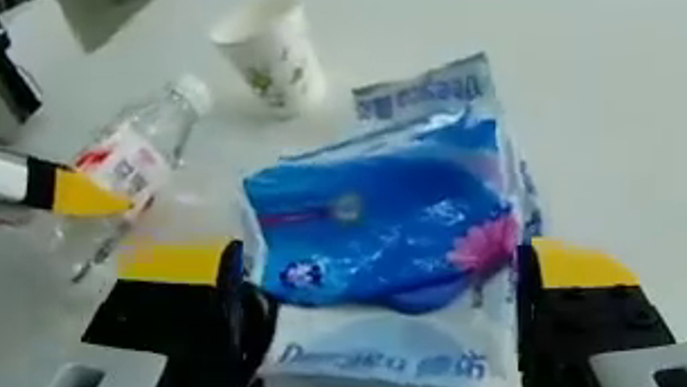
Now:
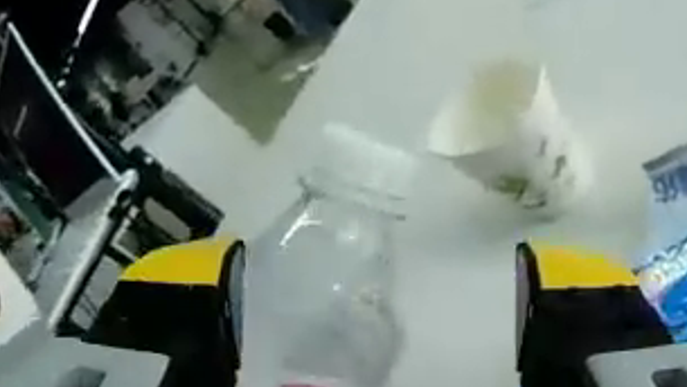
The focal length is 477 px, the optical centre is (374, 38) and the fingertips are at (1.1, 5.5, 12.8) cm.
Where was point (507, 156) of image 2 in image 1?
[257, 52]
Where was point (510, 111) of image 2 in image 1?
[269, 20]
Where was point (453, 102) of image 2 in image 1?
[240, 12]
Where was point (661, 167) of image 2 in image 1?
[365, 95]
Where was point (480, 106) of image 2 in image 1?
[256, 17]
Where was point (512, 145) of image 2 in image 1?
[261, 42]
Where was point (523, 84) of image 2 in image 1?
[286, 7]
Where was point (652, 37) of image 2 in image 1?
[409, 18]
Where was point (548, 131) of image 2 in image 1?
[290, 43]
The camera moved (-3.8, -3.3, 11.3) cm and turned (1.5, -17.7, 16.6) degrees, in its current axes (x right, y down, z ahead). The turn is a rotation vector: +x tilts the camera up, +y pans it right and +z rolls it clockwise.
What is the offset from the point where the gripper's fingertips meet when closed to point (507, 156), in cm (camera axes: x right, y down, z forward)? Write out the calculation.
In image 1: (257, 52)
Lens distortion: too large to triangulate
Depth ≈ 22.5 cm
Right of the camera ≈ 6.6 cm
Down from the camera ≈ 5.9 cm
Offset = (right, down, depth) − fingertips = (6.6, 5.9, 22.5) − (1.1, 5.5, 12.8) = (5.5, 0.4, 9.7) cm
If I closed now, would that point be between the fingertips? no
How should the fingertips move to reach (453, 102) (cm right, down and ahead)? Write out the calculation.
In image 1: (240, 12)
Lens distortion: too large to triangulate
Depth ≈ 27.7 cm
Right of the camera = (x − centre x) × depth / focal length = (453 − 374) × 27.7 / 477 = 4.6 cm
Down from the camera = (y − centre y) × depth / focal length = (102 − 38) × 27.7 / 477 = 3.7 cm
Offset = (right, down, depth) − fingertips = (4.6, 3.7, 27.7) − (1.1, 5.5, 12.8) = (3.5, -1.8, 14.9) cm
If I closed now, would that point be between the fingertips? no
